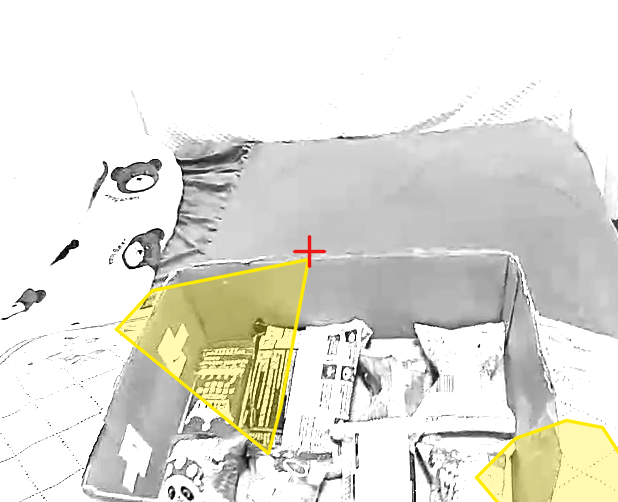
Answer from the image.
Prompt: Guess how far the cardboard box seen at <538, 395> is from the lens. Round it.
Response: roughly 0.3 meters

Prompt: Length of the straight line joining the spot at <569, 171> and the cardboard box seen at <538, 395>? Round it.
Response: roughly 1.2 meters

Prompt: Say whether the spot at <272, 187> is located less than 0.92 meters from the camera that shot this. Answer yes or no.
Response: no

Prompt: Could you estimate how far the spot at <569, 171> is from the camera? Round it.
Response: roughly 1.3 meters

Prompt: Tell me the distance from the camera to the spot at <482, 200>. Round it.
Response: roughly 1.3 meters

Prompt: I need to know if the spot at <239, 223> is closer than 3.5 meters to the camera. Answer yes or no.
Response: yes

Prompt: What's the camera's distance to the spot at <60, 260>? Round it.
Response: roughly 1.4 meters

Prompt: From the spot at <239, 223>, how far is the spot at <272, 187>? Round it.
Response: roughly 0.2 meters

